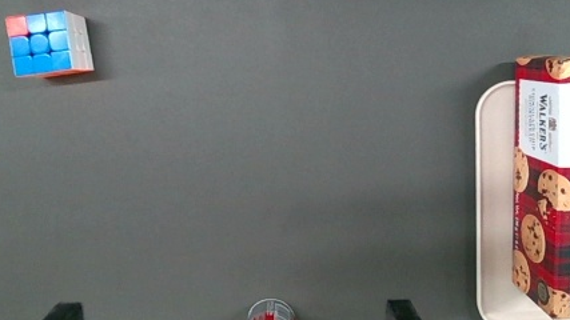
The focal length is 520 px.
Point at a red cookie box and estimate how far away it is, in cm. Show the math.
Location: (561, 96)
Edges: (552, 317), (561, 58)
Apparent size = √((561 − 552)² + (317 − 58)²) = 259 px
Actual size ≈ 23.6 cm
Distance = focal length × actual size / apparent size = 520 × 23.6 / 259 = 47.4 cm
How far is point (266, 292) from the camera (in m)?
0.55
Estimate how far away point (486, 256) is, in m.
0.55
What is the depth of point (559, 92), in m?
0.44
